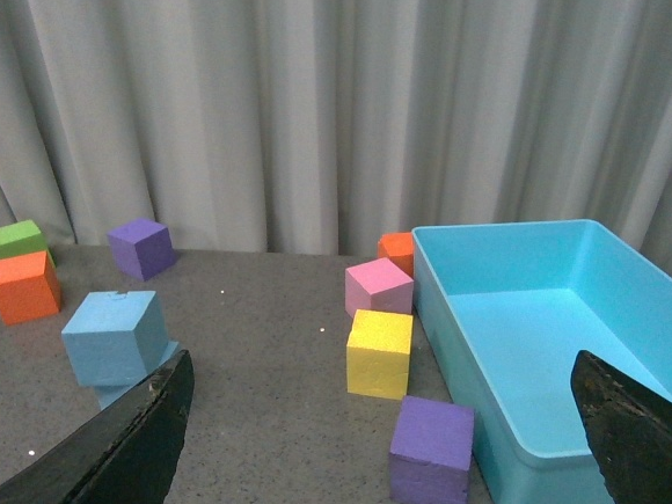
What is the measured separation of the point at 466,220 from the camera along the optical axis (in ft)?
2.314

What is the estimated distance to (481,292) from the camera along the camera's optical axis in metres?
0.608

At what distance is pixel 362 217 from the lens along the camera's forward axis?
2.360 ft

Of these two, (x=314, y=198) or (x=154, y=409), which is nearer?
(x=154, y=409)

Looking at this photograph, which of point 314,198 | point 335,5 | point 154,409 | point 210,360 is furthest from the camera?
point 314,198

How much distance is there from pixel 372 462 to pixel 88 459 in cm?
36.1

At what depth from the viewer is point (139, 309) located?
1.276 ft

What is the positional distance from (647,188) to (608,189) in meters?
0.049

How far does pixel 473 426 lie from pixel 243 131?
468 millimetres

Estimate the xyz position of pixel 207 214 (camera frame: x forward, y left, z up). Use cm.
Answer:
(69.7, 19.3, 5.6)

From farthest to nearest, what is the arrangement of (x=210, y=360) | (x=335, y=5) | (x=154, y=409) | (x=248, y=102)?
(x=248, y=102), (x=335, y=5), (x=210, y=360), (x=154, y=409)

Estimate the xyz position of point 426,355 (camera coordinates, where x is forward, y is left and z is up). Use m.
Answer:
(0.504, -0.100, -0.113)

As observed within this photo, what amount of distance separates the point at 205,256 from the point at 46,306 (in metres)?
0.217

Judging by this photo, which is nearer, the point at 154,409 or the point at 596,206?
the point at 154,409

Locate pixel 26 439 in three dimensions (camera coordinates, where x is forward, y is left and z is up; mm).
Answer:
(410, 280, -170)

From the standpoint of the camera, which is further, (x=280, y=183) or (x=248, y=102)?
(x=280, y=183)

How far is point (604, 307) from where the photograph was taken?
21.60 inches

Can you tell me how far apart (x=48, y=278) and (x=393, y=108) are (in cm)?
48.6

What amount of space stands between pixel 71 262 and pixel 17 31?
1.022ft

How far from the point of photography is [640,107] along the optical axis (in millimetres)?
625

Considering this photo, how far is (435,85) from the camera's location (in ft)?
2.067

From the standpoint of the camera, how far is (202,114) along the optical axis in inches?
23.87

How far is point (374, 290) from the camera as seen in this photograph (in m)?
0.503
